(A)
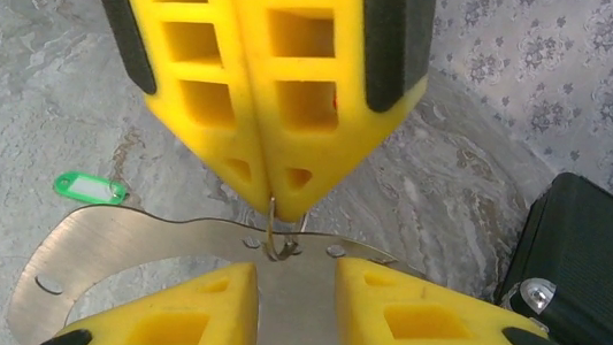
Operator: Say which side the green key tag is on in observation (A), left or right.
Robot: left
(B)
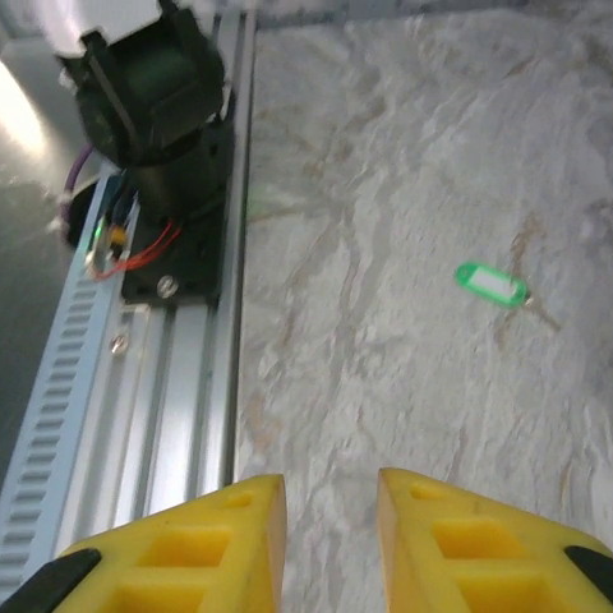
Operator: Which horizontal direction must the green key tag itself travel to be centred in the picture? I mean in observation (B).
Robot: left
